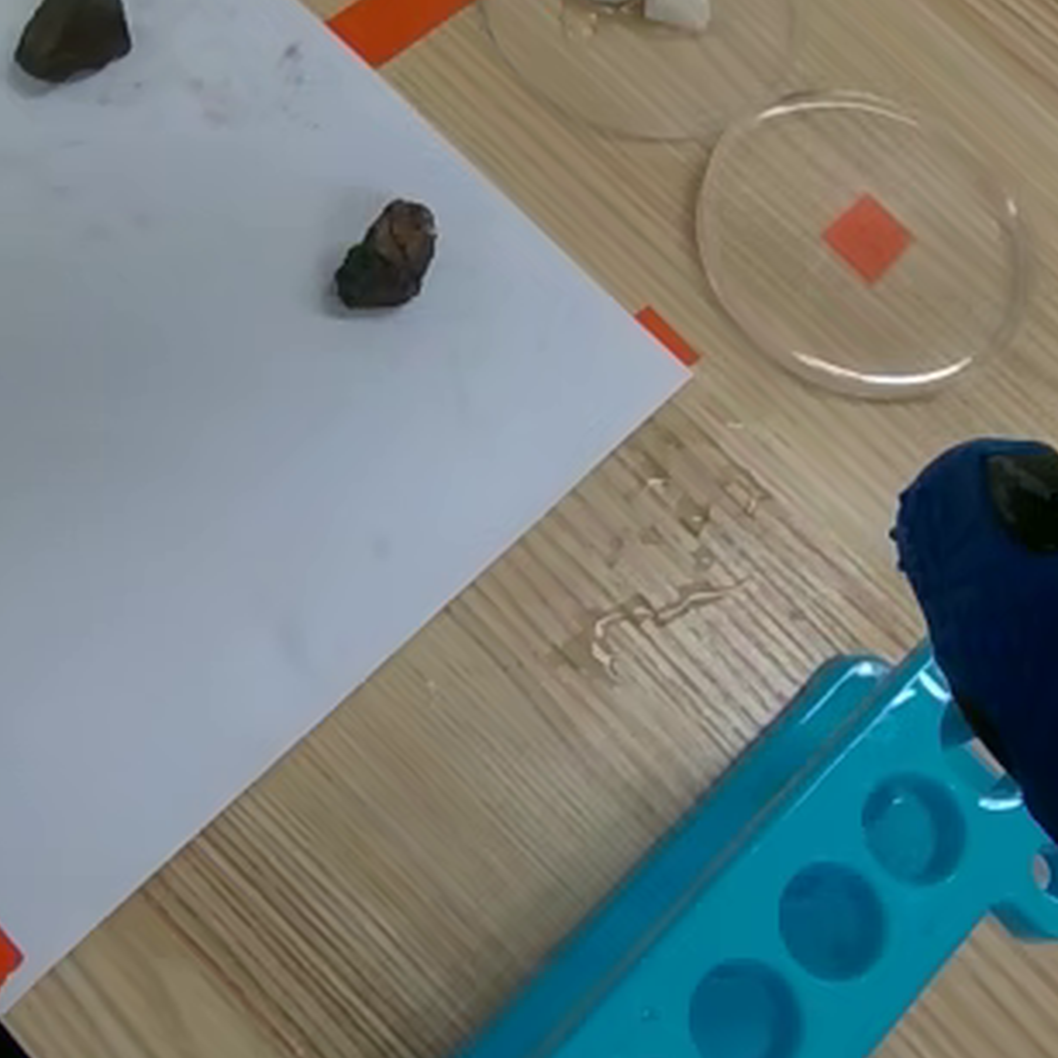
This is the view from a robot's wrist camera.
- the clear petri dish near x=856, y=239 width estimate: 3.6 inches
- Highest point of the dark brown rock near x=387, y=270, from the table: 0.7 inches
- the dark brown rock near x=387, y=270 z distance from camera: 12.7 inches
